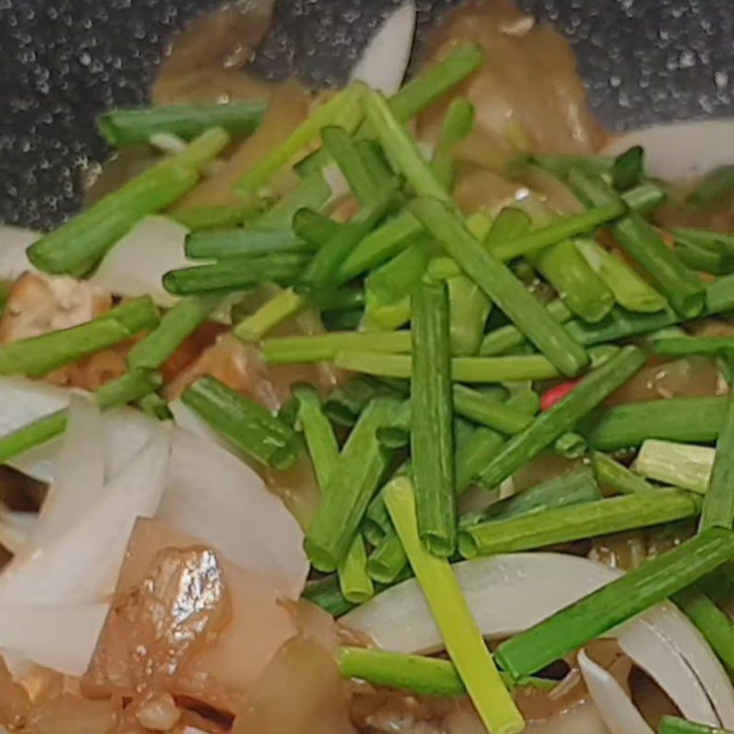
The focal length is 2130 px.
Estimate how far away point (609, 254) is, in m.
0.337
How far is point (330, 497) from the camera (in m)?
0.321
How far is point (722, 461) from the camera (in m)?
0.314
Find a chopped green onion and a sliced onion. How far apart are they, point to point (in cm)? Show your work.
Chopped green onion: pixel (432, 418), depth ≈ 31.9 cm
Sliced onion: pixel (232, 511), depth ≈ 33.1 cm
Offset in the image plane ≈ 3.4 cm
Depth offset = 33.1 - 31.9 = 1.2 cm
Straight-line distance = √(offset in the image plane² + depth offset²) = √(3.4² + 1.2²) = 3.6 cm
